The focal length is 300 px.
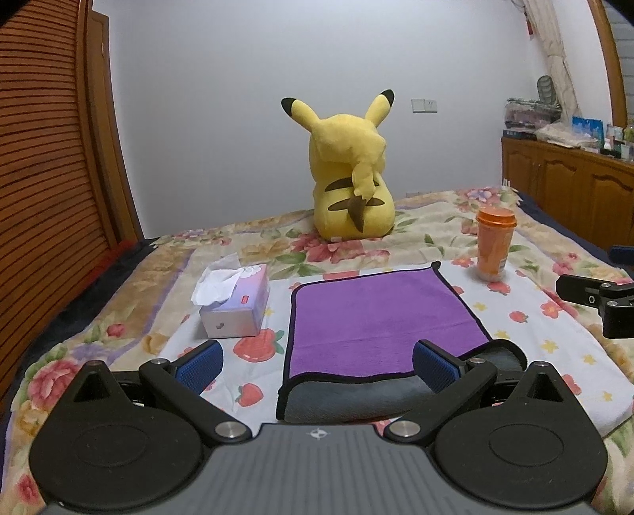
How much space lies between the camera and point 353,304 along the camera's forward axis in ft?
1.637

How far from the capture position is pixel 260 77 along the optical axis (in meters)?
1.413

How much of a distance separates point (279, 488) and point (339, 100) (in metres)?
1.811

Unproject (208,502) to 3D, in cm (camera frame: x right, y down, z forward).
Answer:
(-1.9, 3.9, 3.6)

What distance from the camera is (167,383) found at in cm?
7.8

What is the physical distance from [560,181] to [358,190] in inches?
51.45

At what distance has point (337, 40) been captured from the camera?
1.331 m

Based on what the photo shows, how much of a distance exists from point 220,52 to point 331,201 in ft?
4.555

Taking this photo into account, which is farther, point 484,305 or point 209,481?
point 484,305

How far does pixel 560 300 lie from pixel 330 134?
647 mm

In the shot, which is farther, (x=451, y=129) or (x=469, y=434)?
(x=451, y=129)

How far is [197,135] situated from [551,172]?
207.9 centimetres

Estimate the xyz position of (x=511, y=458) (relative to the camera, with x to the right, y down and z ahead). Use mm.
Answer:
(39, 38, 42)

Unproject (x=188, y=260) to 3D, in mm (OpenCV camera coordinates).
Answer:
(-378, -39, 790)

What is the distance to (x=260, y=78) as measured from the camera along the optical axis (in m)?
1.417

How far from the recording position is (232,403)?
1.083ft

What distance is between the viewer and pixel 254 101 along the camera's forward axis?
58.18 inches

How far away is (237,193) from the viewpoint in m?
1.721

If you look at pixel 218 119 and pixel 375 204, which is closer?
pixel 375 204

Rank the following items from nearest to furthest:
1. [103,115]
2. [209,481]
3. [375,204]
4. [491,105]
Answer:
[209,481] → [375,204] → [103,115] → [491,105]

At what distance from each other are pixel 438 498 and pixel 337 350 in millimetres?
366

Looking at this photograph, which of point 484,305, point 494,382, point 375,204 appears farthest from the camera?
point 375,204

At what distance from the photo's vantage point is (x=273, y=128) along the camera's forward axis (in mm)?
1562
